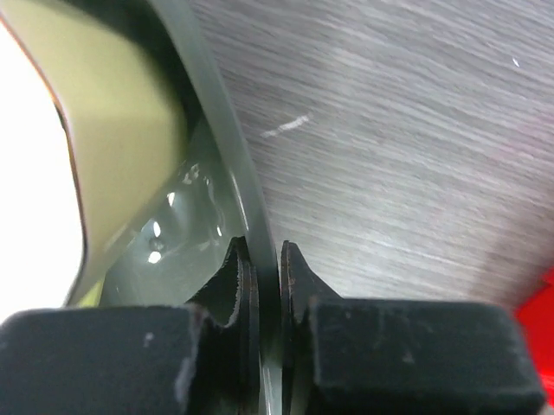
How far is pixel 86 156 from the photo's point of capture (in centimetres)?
8.3

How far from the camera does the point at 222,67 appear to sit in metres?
0.157

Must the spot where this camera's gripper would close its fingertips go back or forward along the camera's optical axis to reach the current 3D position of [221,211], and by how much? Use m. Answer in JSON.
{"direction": "forward", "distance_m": 0.025}

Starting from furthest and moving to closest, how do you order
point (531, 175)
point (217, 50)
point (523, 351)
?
point (531, 175) > point (217, 50) > point (523, 351)

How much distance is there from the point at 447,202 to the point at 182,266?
0.481ft

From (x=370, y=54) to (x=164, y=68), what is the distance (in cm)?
9.7

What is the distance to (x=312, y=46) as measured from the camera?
15.5 centimetres

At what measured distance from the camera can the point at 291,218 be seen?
0.179 metres

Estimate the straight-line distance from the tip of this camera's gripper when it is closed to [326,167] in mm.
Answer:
53

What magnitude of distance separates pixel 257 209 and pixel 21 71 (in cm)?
7.5

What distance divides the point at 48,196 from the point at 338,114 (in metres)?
0.126

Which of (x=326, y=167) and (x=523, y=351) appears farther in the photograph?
(x=326, y=167)

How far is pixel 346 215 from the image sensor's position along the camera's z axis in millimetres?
180

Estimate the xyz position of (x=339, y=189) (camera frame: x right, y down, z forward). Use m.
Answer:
(0.032, -0.010, 0.176)

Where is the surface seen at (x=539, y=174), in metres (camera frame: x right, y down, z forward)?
(0.137, -0.018, 0.176)

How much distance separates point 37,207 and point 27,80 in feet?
0.100

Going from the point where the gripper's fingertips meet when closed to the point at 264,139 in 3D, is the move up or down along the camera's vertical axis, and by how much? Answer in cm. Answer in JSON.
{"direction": "up", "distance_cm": 5.2}

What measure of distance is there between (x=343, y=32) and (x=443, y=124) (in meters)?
0.067

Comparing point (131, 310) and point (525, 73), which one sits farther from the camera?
point (525, 73)

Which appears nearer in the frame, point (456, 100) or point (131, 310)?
point (131, 310)

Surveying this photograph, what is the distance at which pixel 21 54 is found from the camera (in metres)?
0.070

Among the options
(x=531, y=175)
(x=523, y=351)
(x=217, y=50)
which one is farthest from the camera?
(x=531, y=175)

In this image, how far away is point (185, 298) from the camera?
188 millimetres

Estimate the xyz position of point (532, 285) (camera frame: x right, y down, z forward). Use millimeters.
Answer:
(149, 45, 196)

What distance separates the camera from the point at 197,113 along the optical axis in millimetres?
164

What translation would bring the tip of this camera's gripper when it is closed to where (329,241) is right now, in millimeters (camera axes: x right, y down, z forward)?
(31, -1, 35)

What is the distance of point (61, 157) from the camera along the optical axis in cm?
7.8
